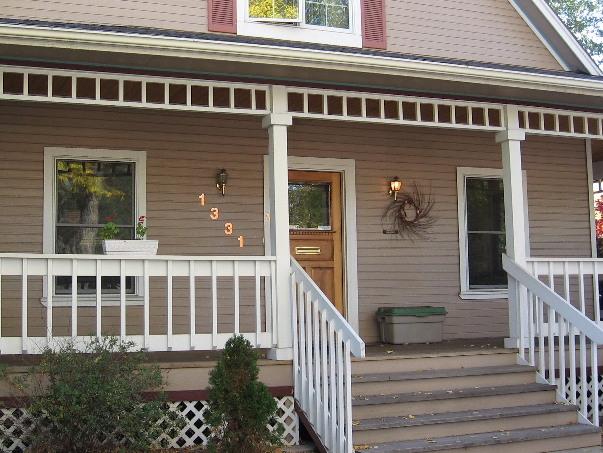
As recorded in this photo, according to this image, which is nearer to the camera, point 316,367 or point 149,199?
point 316,367

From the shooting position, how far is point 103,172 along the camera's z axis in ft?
26.4

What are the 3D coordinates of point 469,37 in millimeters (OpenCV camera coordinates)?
(2181, -2461, 9607)

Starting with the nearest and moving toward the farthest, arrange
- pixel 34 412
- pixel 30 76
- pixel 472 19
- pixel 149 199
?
pixel 34 412, pixel 30 76, pixel 149 199, pixel 472 19

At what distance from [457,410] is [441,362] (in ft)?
2.04

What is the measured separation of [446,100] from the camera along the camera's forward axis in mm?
7774

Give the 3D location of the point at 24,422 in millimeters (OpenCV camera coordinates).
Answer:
(-2210, 1562, 5752)

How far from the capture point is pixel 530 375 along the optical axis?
7436mm

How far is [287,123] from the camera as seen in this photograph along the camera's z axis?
7.06 metres

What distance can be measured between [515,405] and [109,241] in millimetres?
4107

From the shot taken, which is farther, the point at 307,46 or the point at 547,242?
the point at 547,242

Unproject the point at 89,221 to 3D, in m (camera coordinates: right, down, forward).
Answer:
(-2.32, -0.06, 7.90)

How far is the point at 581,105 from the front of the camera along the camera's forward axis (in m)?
8.46

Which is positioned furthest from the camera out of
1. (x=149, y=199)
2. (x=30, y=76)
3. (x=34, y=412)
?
(x=149, y=199)

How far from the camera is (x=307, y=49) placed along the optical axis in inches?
265

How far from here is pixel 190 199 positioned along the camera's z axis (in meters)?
8.29

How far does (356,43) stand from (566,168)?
3.67 metres

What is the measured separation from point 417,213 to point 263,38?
125 inches

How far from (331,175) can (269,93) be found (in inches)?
91.4

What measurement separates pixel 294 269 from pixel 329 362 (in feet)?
4.52

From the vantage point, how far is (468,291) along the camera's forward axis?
379 inches

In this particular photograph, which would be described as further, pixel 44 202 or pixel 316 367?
pixel 44 202

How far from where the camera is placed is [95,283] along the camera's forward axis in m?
8.08
